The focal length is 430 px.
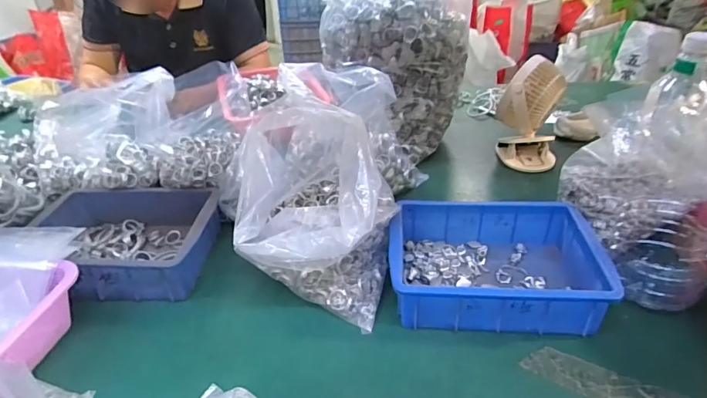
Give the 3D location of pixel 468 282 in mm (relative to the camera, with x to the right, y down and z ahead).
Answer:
(145, 106, 545)

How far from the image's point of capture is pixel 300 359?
0.480m

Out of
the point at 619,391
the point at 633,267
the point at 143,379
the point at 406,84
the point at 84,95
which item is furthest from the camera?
the point at 406,84

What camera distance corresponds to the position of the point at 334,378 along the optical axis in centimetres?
45.7

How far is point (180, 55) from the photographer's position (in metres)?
1.167

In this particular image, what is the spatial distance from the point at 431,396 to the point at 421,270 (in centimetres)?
17.4

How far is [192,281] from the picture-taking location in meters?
0.569

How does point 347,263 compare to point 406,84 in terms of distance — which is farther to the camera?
point 406,84

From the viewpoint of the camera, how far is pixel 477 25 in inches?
101.43

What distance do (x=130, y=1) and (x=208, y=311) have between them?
0.871 metres

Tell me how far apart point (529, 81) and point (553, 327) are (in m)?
0.453

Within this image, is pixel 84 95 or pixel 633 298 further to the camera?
pixel 84 95

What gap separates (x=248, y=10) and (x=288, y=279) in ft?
2.723

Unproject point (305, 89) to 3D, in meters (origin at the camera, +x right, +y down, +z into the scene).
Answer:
(-0.072, -0.163, 0.645)

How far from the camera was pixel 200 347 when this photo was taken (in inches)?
19.72

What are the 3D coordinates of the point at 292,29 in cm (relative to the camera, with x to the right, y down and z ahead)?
(-37.3, -102.9, 261.7)

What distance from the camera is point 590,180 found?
0.589m

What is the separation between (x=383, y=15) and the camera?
2.441ft

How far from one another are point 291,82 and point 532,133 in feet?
1.472

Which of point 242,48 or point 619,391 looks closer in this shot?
point 619,391

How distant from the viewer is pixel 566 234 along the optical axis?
0.567m

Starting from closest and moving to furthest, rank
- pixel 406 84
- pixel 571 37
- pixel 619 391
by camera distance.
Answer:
pixel 619 391 < pixel 406 84 < pixel 571 37

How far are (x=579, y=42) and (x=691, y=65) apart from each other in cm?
169.6
